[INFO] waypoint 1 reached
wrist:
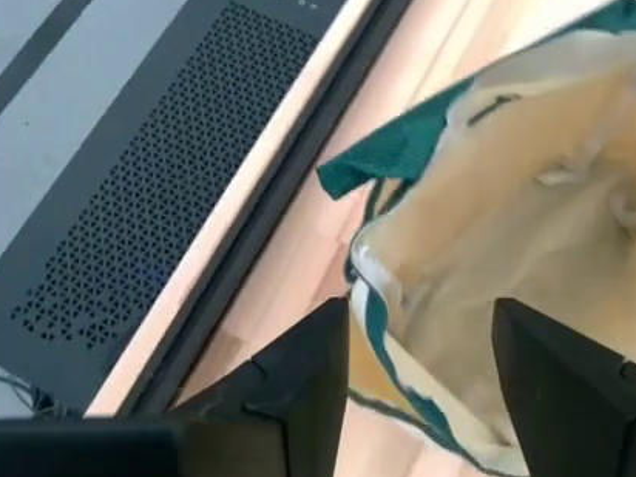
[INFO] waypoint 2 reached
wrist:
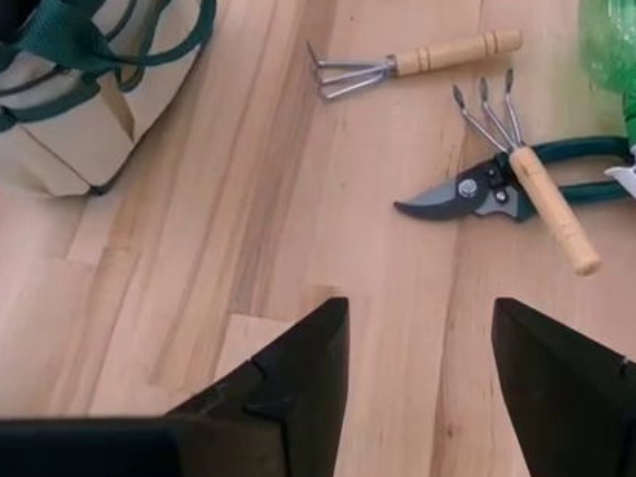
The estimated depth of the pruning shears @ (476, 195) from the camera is 31.9 cm.
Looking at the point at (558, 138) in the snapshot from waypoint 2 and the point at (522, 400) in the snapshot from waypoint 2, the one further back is the point at (558, 138) in the snapshot from waypoint 2.
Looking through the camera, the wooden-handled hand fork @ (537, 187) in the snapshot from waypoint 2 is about 28.4 cm away.
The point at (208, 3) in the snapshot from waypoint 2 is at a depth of 30.7 cm.
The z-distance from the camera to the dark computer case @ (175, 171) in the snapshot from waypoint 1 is 50.6 cm.
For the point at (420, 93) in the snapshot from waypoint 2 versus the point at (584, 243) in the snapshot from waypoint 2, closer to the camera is the point at (584, 243) in the snapshot from waypoint 2.
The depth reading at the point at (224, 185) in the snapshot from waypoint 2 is 35.6 cm.
